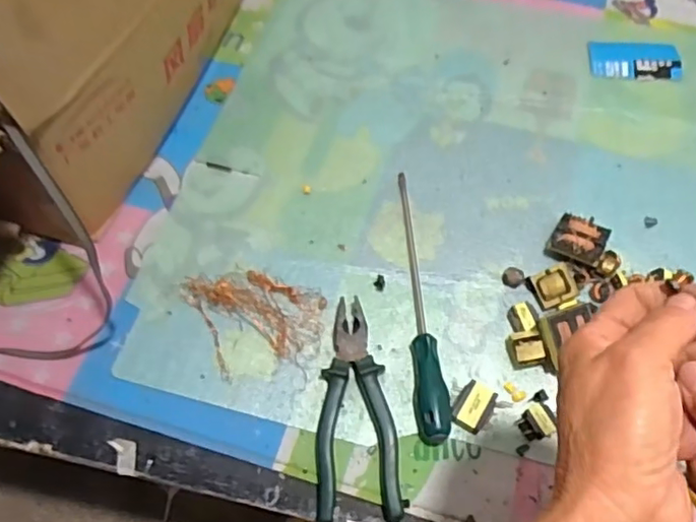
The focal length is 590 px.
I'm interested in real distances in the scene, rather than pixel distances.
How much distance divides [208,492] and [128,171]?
0.339 meters

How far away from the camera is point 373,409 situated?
53.0 centimetres

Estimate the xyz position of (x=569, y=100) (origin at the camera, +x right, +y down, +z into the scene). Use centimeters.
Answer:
(26.5, -19.2, 69.7)

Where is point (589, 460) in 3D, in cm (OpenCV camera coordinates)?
(9.7, 8.0, 23.2)

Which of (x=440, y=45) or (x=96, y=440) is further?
(x=440, y=45)

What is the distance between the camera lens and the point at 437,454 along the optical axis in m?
0.519

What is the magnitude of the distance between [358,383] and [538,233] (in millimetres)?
246

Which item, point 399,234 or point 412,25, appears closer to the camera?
point 399,234

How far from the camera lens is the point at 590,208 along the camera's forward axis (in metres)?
0.622

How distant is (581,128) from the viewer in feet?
2.223

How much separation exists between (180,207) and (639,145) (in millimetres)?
520

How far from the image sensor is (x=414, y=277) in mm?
596

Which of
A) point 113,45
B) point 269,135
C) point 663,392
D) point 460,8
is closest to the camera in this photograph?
point 663,392

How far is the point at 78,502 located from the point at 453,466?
535mm

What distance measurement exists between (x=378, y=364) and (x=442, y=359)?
2.43 inches

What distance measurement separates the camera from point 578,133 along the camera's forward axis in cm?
67.5

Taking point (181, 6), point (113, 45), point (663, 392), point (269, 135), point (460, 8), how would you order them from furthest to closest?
point (460, 8) > point (269, 135) > point (181, 6) > point (113, 45) > point (663, 392)

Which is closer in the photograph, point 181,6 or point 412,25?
point 181,6

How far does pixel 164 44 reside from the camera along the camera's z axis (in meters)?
0.594

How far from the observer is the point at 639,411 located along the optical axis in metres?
0.231

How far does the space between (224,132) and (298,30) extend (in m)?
0.184

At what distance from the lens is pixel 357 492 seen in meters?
0.512

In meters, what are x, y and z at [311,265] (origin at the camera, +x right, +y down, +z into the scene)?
(-0.037, 0.005, 0.607)
